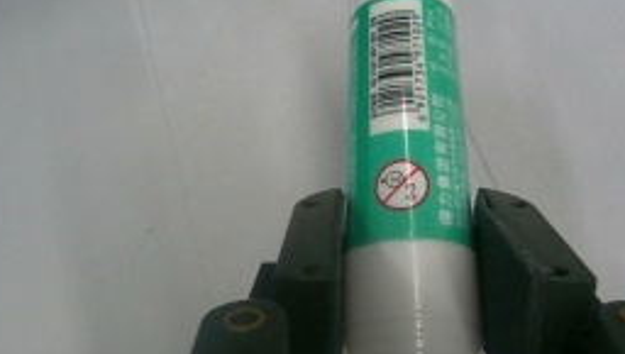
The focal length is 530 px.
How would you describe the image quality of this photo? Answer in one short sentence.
The image is low-resolution and slightly soft.
Is point column 572, row 6 farther from the camera than point column 416, row 203? Answer yes or no.
Yes.
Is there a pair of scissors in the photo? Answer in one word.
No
quick q: point column 550, row 203 farther from cam than the glue stick at column 408, row 142? Answer yes or no.
Yes.
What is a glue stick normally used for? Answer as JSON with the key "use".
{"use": "sticking paper together"}
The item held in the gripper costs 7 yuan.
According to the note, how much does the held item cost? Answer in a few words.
7 yuan
